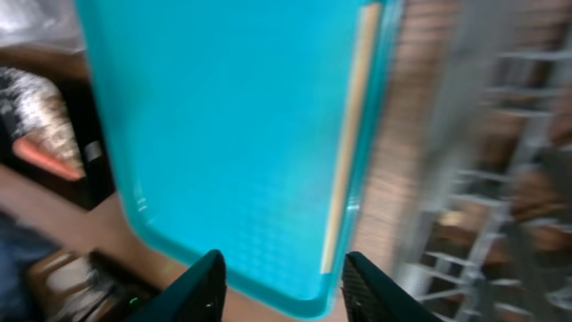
Does the TCP fall short of the teal tray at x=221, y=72 after 20 in along its heading?
(A) Yes
(B) No
(B)
Is the teal tray found on the right side of the jaws from the camera's view?
(A) Yes
(B) No
(B)
Based on the hand-eye camera, up or down to aim at the teal tray?
(A) down
(B) up
(B)
